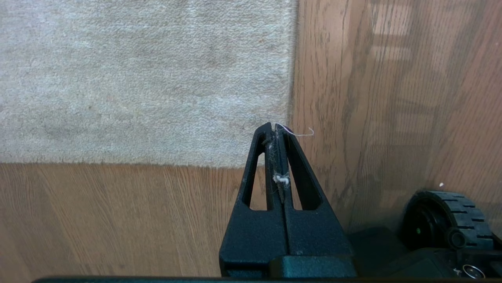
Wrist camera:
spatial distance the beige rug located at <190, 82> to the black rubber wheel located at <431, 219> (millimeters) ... 461
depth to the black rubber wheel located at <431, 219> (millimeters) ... 420
